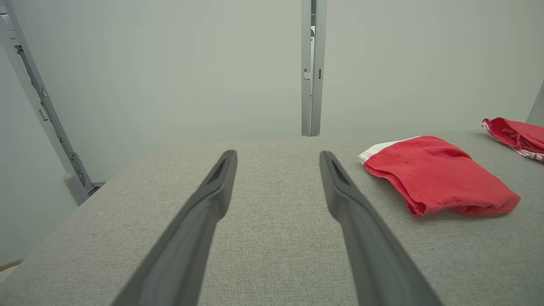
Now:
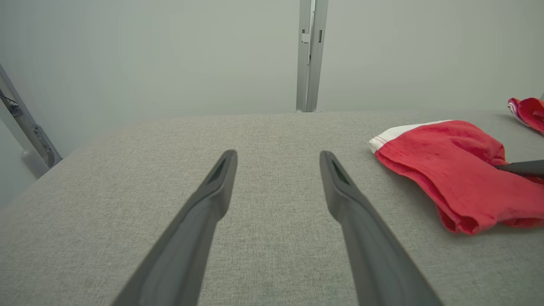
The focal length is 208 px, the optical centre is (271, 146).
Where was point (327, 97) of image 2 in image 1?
[328, 124]
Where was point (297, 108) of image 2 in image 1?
[302, 134]
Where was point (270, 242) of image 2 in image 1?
[284, 225]
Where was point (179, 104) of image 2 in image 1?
[200, 133]
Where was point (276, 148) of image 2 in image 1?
[286, 163]
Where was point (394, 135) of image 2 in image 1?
[377, 150]
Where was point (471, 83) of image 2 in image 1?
[458, 108]
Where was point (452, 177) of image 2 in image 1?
[415, 176]
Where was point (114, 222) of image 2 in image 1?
[169, 215]
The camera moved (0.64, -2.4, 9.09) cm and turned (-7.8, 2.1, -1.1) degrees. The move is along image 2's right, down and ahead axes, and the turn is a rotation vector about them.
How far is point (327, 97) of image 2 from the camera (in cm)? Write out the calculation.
Same point in image 1: (328, 124)
Lens distortion: small
With the camera's turn undone = (328, 124) rotated by (7.8, -2.1, 1.1) degrees = (322, 96)
Disparity in x = 322 - 327 = -5 px, too small to triangulate
Depth by eye ≈ 75.4 cm
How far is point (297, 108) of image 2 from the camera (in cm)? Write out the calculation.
Same point in image 1: (302, 134)
Lens distortion: small
With the camera's turn undone = (302, 134) rotated by (7.8, -2.1, 1.1) degrees = (295, 106)
Disparity in x = 295 - 297 = -2 px, too small to triangulate
Depth by eye ≈ 76.9 cm
